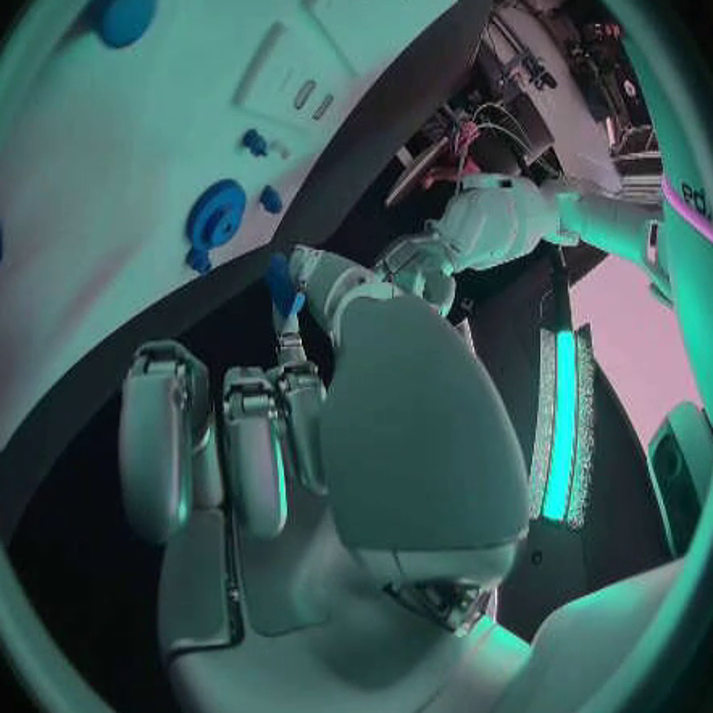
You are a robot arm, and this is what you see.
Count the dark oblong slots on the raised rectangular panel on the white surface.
There are two dark oblong slots on the panel.
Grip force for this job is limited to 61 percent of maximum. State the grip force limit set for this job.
The grip force limit is 61 percent of maximum.
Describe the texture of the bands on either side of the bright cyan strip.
The bands have a speckled, grainy texture.
How far into the scene is the spot at pixel (299, 183), counting from the camera? I need it in cm. Just the number.
25.4
Of the spot at pixel (176, 254) and the spot at pixel (336, 155), is the latter farther from the camera? Reply YES or NO.
YES
depth from camera for the spot at pixel (187, 252)
I need it in cm. Just the number.
15.6
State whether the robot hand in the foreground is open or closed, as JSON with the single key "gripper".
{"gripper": "closed"}
Tell me how far it is between the blue gear at (213, 213) and the spot at pixel (187, 252). I need it in cm. Just the number.
4.7
